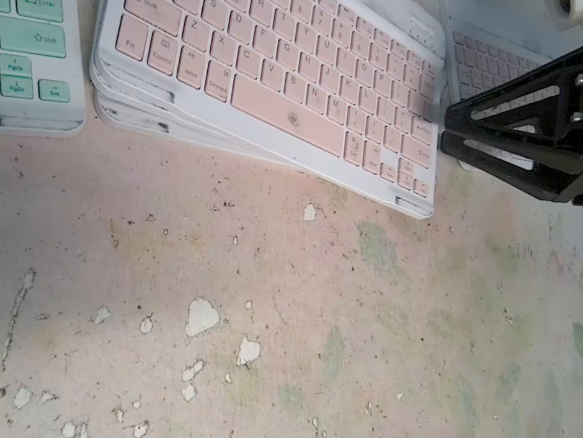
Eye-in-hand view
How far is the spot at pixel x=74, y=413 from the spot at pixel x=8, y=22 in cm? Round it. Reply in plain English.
Between the spot at pixel x=74, y=413 and the spot at pixel x=8, y=22, the distance is 17 cm.
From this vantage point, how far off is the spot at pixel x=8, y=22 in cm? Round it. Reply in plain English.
The estimated depth of the spot at pixel x=8, y=22 from the camera is 18 cm.
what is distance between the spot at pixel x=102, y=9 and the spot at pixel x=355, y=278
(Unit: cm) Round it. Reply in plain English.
The segment joining the spot at pixel x=102, y=9 and the spot at pixel x=355, y=278 has a length of 21 cm.
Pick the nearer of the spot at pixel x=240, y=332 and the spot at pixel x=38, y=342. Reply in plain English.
Looking at the spot at pixel x=240, y=332 and the spot at pixel x=38, y=342, what sits nearer the lens is the spot at pixel x=38, y=342.
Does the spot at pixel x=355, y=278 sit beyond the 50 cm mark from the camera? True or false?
false
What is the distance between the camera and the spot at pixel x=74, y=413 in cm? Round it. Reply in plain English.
The depth of the spot at pixel x=74, y=413 is 17 cm.
